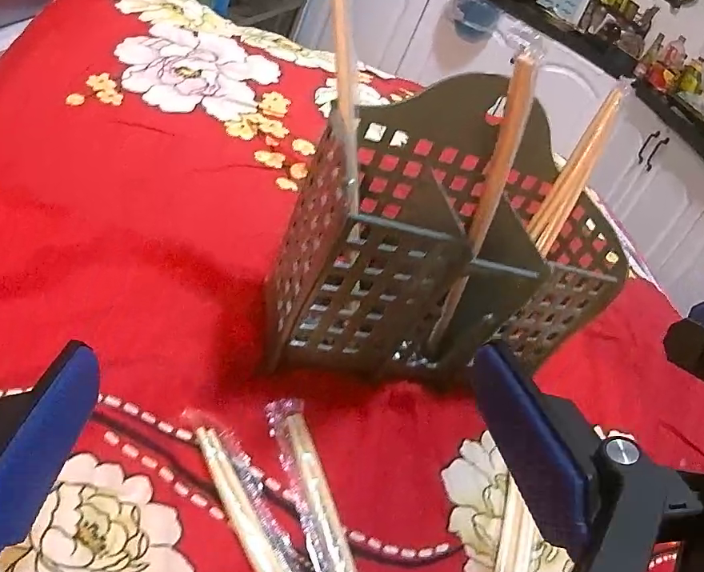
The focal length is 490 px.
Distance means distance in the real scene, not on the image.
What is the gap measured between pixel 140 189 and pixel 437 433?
0.24m

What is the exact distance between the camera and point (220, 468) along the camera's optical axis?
201 millimetres

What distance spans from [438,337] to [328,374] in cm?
6.4

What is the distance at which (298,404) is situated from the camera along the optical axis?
24.3 centimetres

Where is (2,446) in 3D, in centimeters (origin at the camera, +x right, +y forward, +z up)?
(-5.6, 6.4, -2.9)

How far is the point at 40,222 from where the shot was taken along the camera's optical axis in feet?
0.79

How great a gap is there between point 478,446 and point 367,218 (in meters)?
0.16

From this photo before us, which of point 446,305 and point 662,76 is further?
point 662,76

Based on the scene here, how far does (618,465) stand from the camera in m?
0.07

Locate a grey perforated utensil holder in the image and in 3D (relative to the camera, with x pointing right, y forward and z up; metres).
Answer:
[443,258], at (0.040, 0.213, 0.011)

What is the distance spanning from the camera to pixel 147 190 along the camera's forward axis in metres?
0.30

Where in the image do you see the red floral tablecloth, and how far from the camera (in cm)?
(42, 228), 23.8 cm

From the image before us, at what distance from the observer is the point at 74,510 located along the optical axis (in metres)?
0.16

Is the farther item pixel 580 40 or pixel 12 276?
pixel 580 40

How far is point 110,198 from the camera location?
10.93 inches

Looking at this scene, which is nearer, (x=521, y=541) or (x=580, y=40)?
(x=521, y=541)

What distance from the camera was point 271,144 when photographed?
1.295 feet

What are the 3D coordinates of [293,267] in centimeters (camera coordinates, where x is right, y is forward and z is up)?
(-2.9, 24.6, 0.9)
